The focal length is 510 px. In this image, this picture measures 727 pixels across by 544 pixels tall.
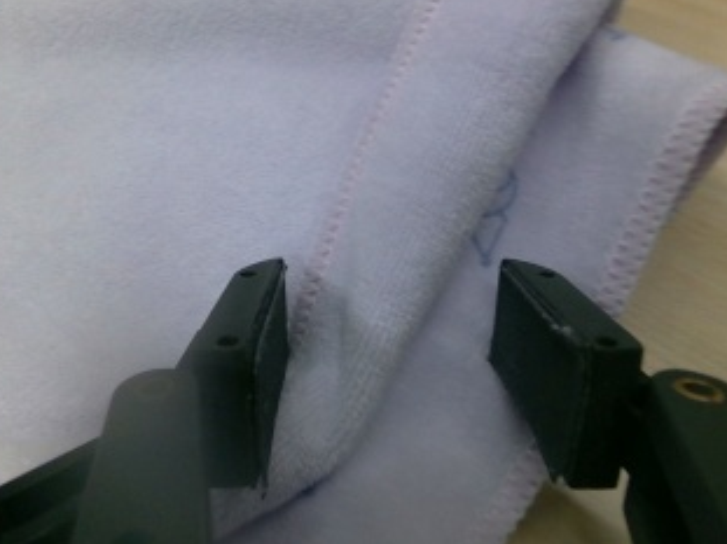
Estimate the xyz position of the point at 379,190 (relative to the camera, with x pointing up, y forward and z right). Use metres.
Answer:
(0.016, 0.100, 0.003)

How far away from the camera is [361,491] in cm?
9.6

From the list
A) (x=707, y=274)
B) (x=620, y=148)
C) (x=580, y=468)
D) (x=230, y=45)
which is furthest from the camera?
(x=230, y=45)

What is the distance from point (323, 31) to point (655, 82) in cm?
8.3

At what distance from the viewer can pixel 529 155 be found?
0.113 meters

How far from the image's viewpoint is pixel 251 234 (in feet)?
0.401

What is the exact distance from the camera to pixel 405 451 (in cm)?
9.7

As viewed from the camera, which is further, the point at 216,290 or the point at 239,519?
the point at 216,290

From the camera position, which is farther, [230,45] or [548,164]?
[230,45]

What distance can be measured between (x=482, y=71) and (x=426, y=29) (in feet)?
0.061

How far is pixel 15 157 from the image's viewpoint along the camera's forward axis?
0.159m

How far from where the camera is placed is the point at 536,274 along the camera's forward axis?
9.4 cm

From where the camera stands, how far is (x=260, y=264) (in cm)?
9.8

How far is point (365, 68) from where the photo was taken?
13.2 cm

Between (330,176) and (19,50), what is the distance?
13.5 centimetres

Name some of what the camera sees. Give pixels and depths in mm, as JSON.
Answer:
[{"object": "towel", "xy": [89, 164], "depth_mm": 148}]

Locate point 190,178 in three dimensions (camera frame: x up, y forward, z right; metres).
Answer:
(0.025, 0.134, -0.046)
